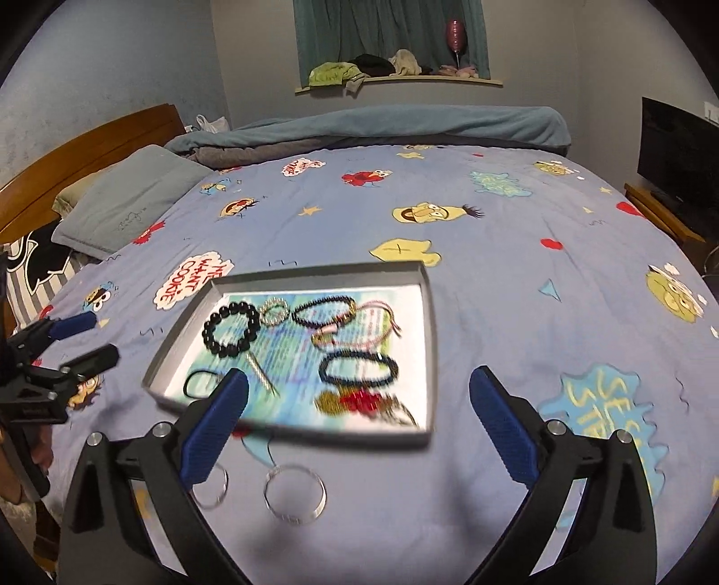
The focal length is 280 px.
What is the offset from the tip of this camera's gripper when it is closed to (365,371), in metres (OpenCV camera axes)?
(0.007, 0.032, 0.112)

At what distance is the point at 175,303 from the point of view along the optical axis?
37.5 cm

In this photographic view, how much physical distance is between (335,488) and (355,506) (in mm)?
20

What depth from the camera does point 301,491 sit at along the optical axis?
6.44 inches

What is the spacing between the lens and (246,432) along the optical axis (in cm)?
20.7

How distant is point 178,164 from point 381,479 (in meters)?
1.334

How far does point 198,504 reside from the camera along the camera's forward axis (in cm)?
15.2

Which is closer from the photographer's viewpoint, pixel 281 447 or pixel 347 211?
pixel 281 447

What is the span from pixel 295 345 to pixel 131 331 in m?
0.311

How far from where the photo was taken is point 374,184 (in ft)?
2.006

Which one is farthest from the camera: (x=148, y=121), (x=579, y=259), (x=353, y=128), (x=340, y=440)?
(x=148, y=121)

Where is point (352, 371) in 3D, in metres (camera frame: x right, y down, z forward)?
(-0.003, 0.069, 0.245)

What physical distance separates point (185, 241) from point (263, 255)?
10.73 inches

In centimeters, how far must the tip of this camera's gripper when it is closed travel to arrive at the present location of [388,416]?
9.8

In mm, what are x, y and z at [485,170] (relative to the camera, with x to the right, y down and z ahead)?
(335, -321, 609)

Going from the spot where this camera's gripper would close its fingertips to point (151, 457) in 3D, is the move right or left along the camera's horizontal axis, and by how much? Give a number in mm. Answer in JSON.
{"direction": "left", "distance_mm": 56}

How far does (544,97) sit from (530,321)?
2.316m

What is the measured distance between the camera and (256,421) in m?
0.184

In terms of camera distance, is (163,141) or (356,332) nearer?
(356,332)

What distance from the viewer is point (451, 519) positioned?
0.430 feet

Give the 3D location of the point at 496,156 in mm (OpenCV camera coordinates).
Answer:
(445, -435, 713)

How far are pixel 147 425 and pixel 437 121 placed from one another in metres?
1.156

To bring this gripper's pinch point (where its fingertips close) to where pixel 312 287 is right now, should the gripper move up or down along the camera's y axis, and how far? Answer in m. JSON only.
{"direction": "up", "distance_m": 0.045}

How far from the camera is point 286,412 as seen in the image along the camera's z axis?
8.72 inches

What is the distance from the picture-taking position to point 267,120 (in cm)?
126.2

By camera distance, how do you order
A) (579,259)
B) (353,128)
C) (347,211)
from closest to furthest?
1. (579,259)
2. (347,211)
3. (353,128)

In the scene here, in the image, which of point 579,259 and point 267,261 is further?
point 267,261
